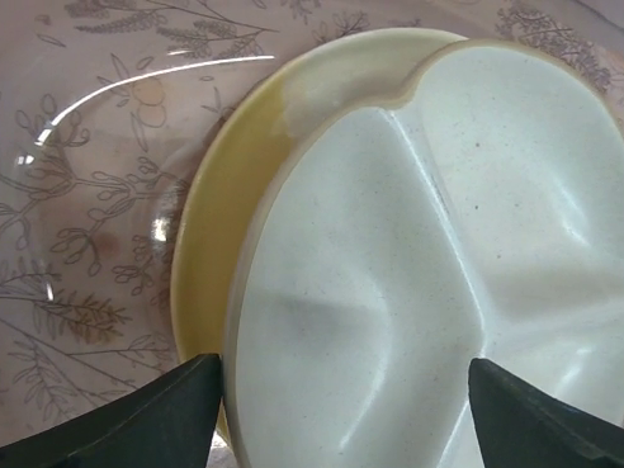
How far forward is the cream divided plate at column 458, row 221, measured from the fingertips along where the gripper points? Report lengths in inches. A rough figure will do.

2

So is the cream divided plate at column 458, row 221 left of the fingers, or right of them?

right

